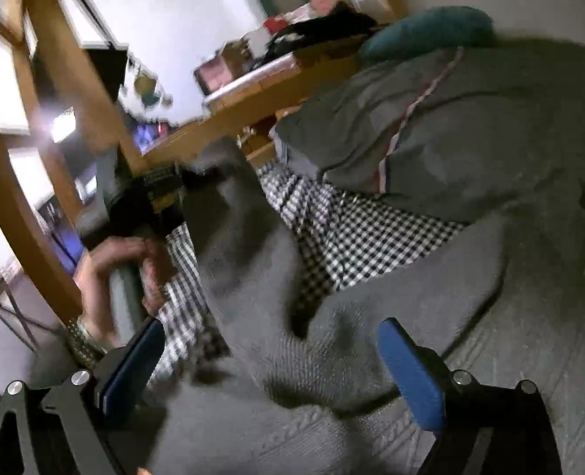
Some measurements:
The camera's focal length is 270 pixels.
**Question:** the depth at point 431,213?
**Answer:** 0.335 metres or so.

**Question:** the depth at the black-and-white gingham shirt @ 356,236?
**Answer:** 0.374 metres or so.

**Question:** the depth at point 369,197?
**Answer:** 0.443 metres or so.

